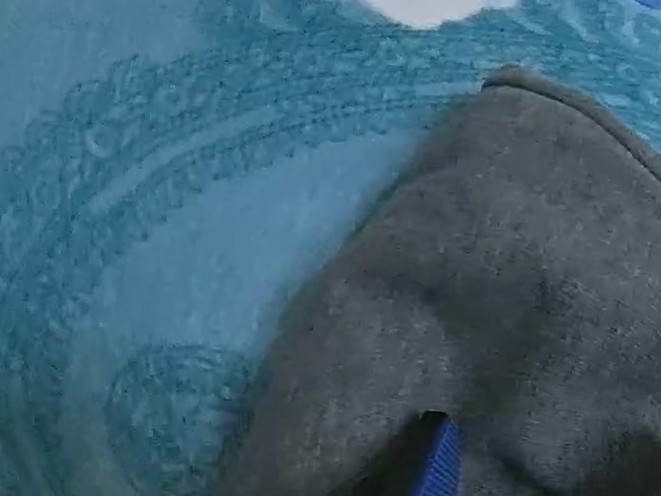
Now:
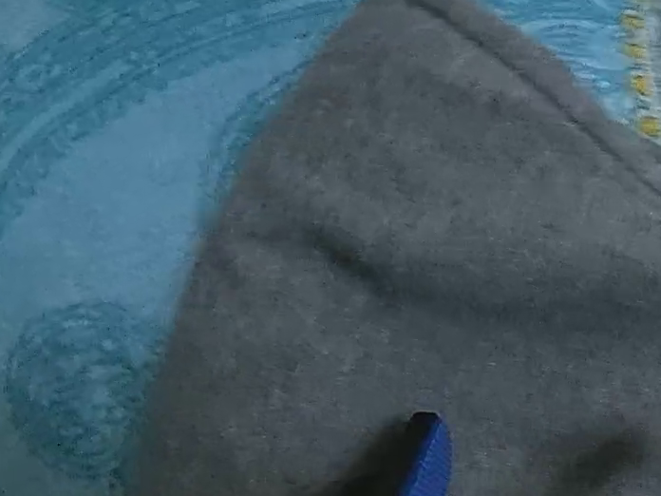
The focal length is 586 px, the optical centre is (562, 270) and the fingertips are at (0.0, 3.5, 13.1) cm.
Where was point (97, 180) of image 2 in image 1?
[234, 225]
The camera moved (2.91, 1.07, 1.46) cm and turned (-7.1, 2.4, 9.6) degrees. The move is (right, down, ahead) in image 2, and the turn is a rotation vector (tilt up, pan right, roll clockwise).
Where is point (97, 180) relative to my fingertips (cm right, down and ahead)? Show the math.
Same point in image 1: (234, 225)
Lens distortion: too large to triangulate
Depth by eye ≈ 12.0 cm
Right of the camera ≈ -12.6 cm
Down from the camera ≈ -2.4 cm
From the fingertips = (right, down, depth) − fingertips = (-12.6, -2.4, 12.0) − (0.0, 3.5, 13.1) = (-12.6, -5.9, -1.1) cm
Would the fingertips close on that exact spot? no
